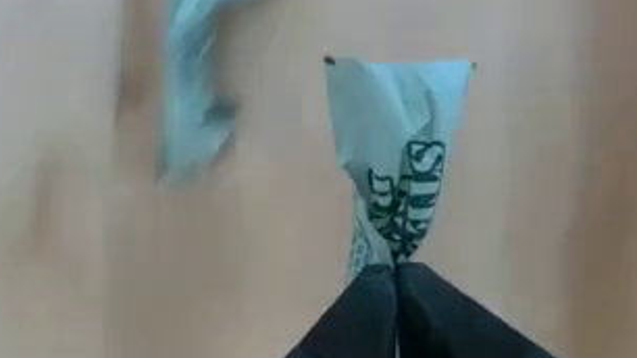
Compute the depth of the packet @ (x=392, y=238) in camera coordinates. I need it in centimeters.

10.4

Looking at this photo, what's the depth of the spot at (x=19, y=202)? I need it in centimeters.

15.9

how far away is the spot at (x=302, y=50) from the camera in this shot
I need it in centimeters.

15.2

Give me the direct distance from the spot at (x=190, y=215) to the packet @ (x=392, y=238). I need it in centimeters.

6.6

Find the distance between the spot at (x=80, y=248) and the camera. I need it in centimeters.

15.9

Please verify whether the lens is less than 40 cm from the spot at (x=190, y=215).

yes

